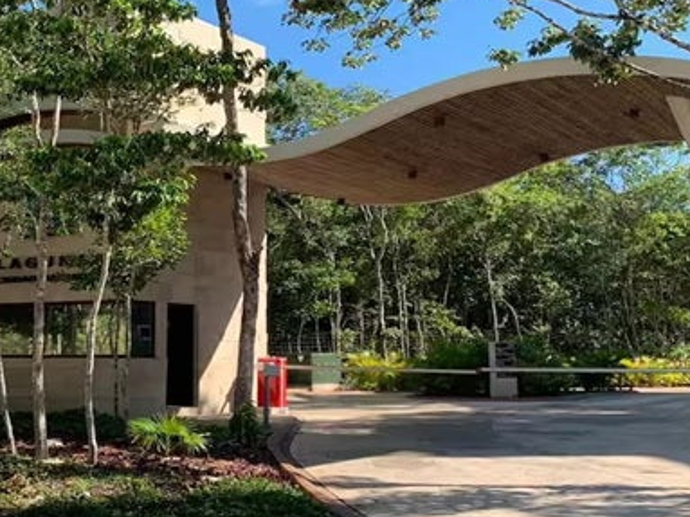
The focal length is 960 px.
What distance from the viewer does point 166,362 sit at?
19.1 m

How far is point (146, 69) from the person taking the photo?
1061cm

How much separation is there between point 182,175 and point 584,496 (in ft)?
18.6

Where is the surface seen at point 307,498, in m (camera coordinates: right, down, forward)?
(-0.40, 2.45, 9.87)

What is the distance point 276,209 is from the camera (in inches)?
1395

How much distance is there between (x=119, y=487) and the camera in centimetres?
988

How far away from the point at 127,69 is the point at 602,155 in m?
29.3

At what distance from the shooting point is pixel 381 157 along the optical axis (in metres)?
18.3

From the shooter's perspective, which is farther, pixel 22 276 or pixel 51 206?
pixel 22 276

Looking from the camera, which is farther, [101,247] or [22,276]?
[22,276]

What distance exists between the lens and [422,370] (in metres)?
24.9

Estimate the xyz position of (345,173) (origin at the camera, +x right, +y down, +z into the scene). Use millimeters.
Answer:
(-33, -1676, 19285)

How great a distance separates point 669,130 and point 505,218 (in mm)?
14790

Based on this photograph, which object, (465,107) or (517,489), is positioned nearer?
(517,489)

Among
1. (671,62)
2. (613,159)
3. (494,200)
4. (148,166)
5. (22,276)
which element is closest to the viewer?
(148,166)

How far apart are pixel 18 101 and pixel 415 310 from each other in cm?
2648

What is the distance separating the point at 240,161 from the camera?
1108 centimetres

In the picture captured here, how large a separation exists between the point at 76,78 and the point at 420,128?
7.72 metres

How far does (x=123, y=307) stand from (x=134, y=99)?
6.48m

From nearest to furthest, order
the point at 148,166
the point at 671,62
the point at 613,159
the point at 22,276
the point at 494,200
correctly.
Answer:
the point at 148,166 → the point at 671,62 → the point at 22,276 → the point at 494,200 → the point at 613,159

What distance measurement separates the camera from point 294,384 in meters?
33.9

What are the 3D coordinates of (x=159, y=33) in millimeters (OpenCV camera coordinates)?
(-2106, -2561, 10773)

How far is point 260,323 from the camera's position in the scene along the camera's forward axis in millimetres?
19351
